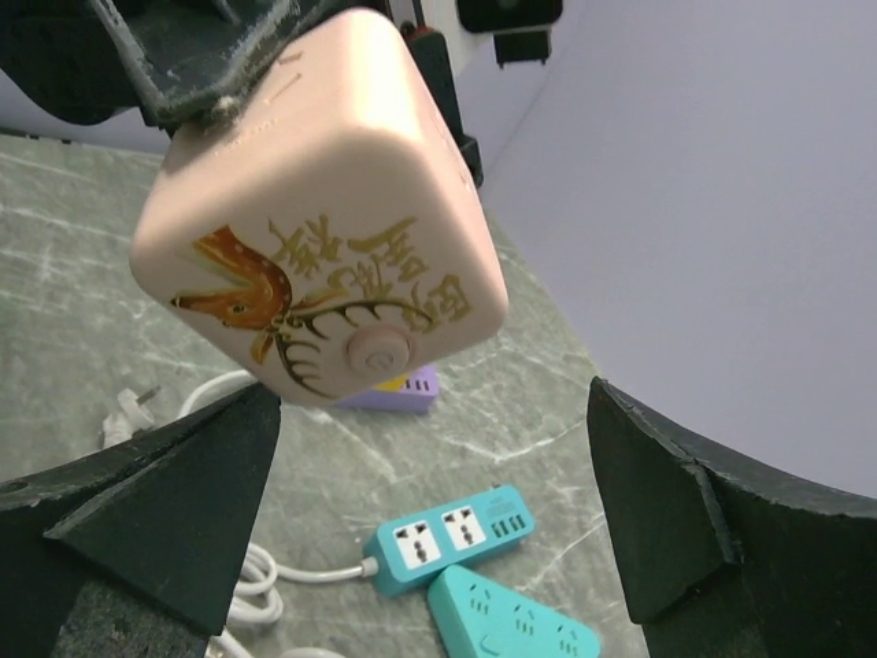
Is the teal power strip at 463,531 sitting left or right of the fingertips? Right
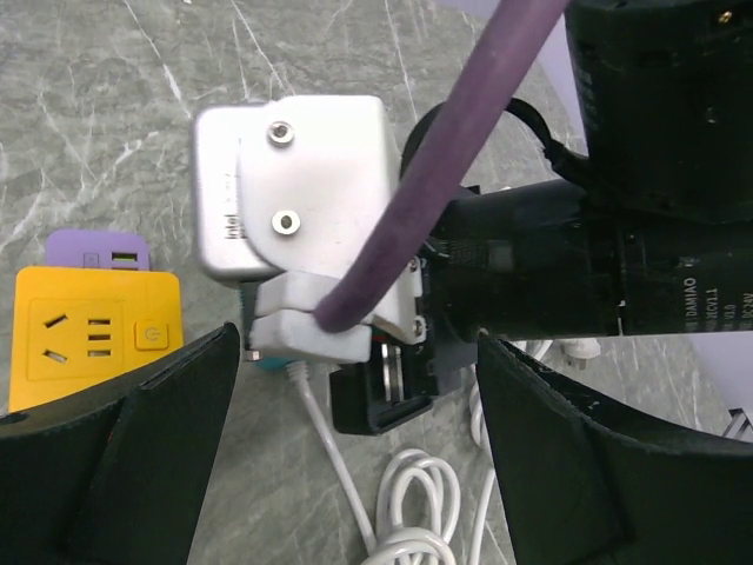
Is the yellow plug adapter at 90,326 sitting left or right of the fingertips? Left
